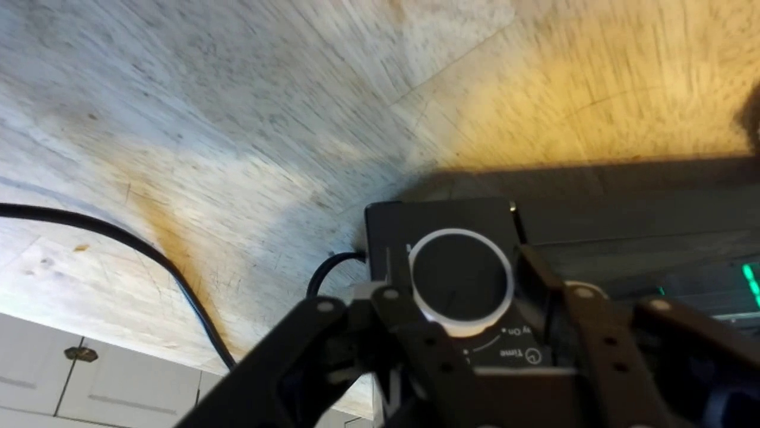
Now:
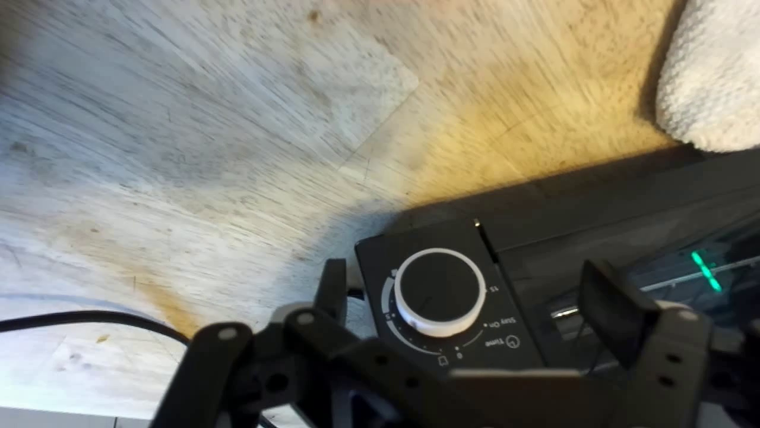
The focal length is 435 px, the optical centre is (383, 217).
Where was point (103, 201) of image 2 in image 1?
[108, 82]
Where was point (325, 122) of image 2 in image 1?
[391, 42]
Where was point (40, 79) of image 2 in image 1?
out of view
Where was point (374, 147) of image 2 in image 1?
[438, 88]
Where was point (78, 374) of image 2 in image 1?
[47, 281]
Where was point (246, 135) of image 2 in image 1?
[295, 36]
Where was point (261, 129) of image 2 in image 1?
[314, 34]
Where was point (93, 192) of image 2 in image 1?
[99, 68]
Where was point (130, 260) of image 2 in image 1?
[128, 163]
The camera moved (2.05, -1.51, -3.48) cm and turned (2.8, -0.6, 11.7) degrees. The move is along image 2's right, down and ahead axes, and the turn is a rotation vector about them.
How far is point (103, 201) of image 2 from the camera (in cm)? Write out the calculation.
Match in image 1: (108, 82)
Lens distortion: small
Corrected for the turn = (108, 82) rotated by (-2.8, 0.6, -11.7) degrees = (98, 162)
Parallax in y = 162 - 201 = -39 px
Pixels from centre = 162 - 217 = -55 px
Depth = (focal length * move down - pixels from centre * move ahead) / parallax = (435 * (-1.51) - (-55) * (-3.48)) / (-39) = (-656.85 - 191.4) / (-39) = -848.25 / (-39) = 21.8 cm
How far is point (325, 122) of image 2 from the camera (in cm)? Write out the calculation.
Match in image 1: (391, 42)
Lens distortion: small
Corrected for the turn = (391, 42) rotated by (-2.8, 0.6, -11.7) degrees = (362, 68)
Parallax in y = 68 - 122 = -54 px
Pixels from centre = 68 - 217 = -149 px
Depth = (focal length * move down - pixels from centre * move ahead) / parallax = (435 * (-1.51) - (-149) * (-3.48)) / (-54) = (-656.85 - 518.52) / (-54) = -1175.37 / (-54) = 21.8 cm
